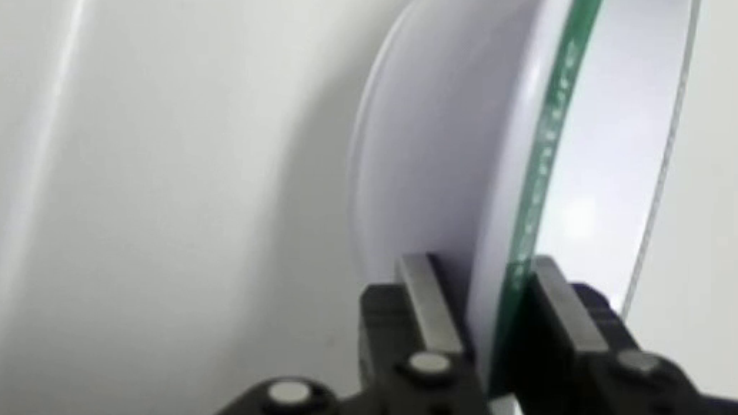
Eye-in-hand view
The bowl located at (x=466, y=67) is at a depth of one hundred seventy-two millimetres.
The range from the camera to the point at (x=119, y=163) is one hundred eighty-nine millimetres.
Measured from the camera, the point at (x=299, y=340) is two hundred seventy-one millimetres away.
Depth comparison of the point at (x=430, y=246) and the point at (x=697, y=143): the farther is the point at (x=697, y=143).
